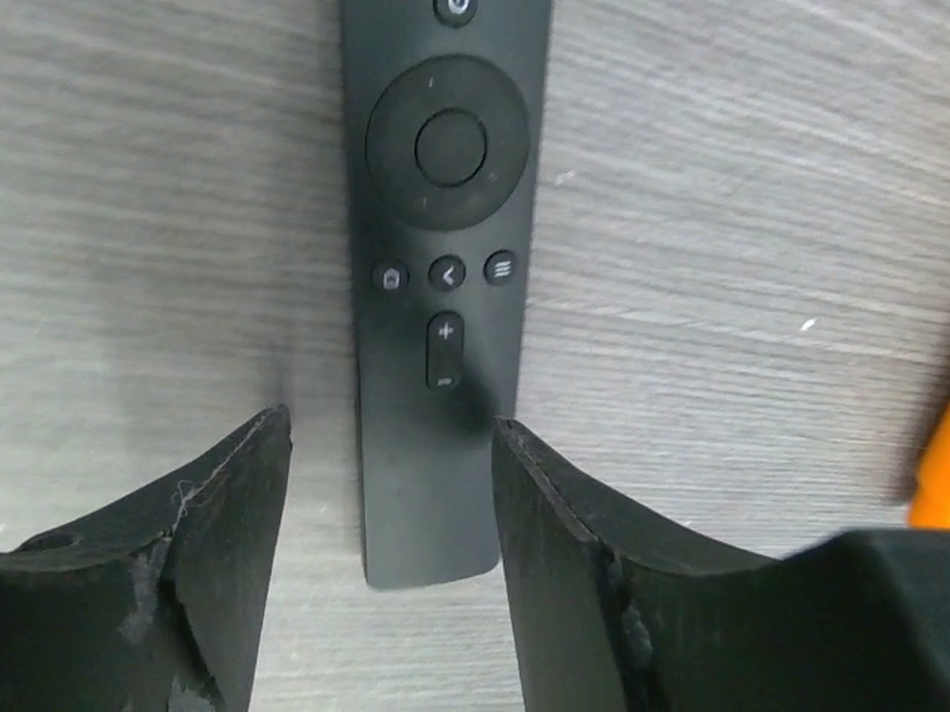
the remote control at (443, 60) offset left or right ... 1.0 centimeters to the right
distance from camera to the remote control at (443, 60) ... 11.4 centimeters
